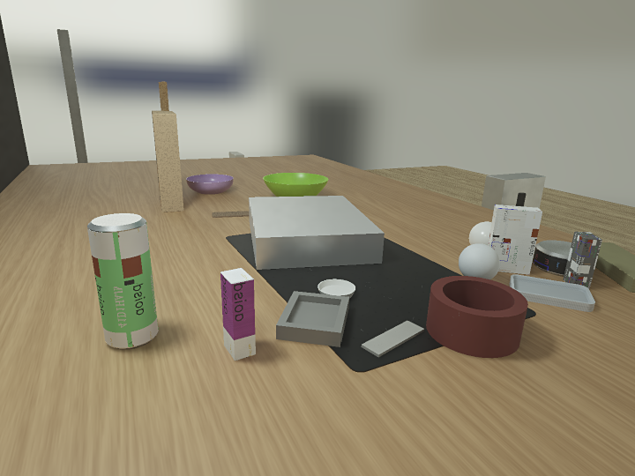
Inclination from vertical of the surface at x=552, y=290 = 90°
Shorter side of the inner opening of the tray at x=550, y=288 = 57 mm
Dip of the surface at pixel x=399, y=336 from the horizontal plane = 1°
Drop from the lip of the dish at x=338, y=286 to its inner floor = 7 mm
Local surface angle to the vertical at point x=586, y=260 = 0°
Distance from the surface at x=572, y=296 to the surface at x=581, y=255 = 62 mm
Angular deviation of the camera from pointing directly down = 71°
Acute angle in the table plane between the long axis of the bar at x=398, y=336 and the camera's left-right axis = 42°
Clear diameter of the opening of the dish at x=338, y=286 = 49 mm
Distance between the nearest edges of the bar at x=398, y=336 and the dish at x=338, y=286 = 83 mm
